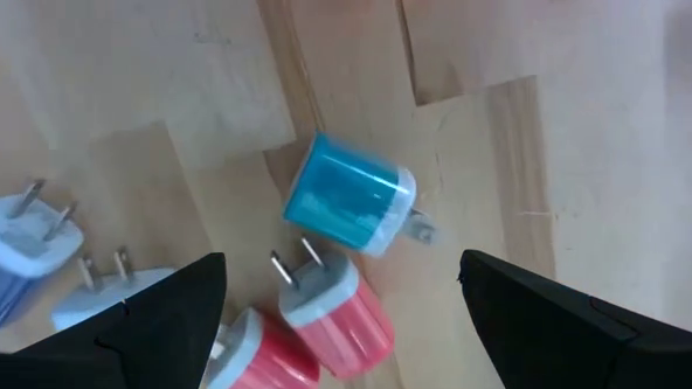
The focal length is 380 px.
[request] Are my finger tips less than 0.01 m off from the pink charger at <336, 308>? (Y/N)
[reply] N.
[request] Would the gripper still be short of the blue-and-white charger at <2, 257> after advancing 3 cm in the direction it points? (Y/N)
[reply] N.
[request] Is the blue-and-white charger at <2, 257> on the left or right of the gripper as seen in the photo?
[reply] left
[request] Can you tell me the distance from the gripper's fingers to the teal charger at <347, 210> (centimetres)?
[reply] 2.1
